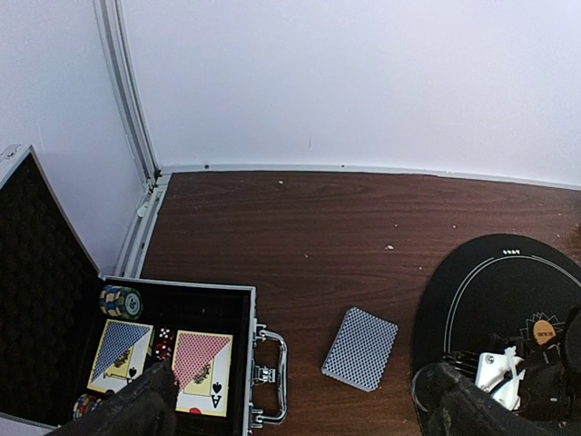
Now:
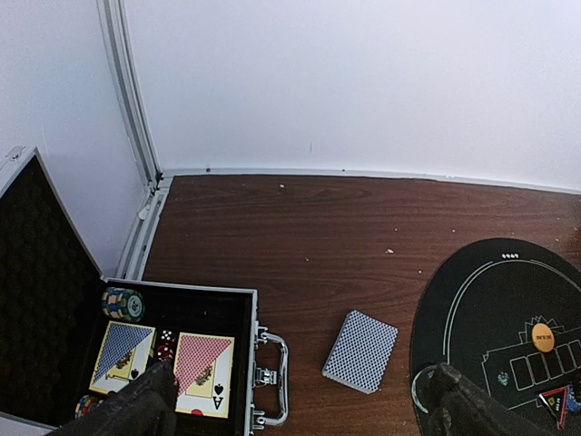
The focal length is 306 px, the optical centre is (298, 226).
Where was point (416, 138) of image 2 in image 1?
[416, 133]
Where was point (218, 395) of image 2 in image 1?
[216, 393]
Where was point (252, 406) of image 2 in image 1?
[251, 404]
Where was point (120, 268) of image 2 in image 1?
[118, 266]
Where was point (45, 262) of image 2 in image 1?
[42, 260]
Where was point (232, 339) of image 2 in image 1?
[231, 337]
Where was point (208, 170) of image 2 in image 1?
[206, 167]
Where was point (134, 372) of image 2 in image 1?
[132, 371]
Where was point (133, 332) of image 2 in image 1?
[131, 331]
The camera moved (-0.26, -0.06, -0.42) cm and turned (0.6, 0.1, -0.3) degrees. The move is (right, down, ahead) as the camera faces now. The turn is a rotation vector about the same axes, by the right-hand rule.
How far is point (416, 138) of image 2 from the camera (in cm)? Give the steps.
In image 1: (416, 133)
Lens distortion: too large to triangulate
Depth by eye ≈ 53.5 cm
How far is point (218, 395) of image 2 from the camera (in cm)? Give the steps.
In image 1: (216, 393)
Lens distortion: too large to triangulate
Depth by eye ≈ 27.2 cm
